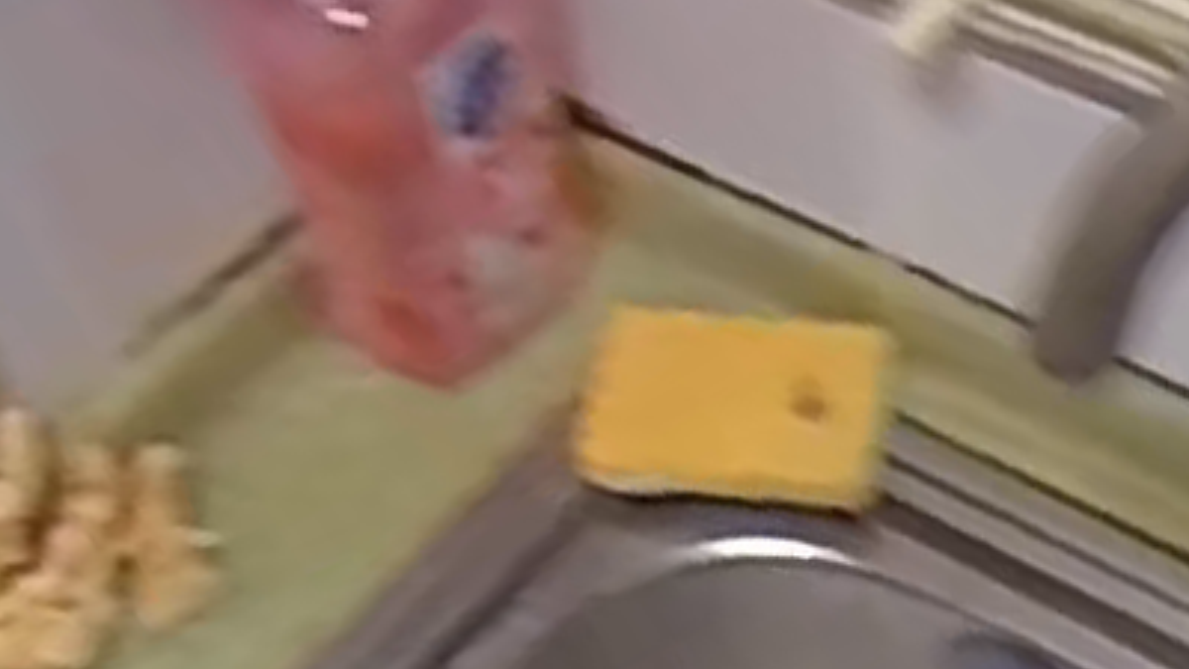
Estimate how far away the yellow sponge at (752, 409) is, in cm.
83.3
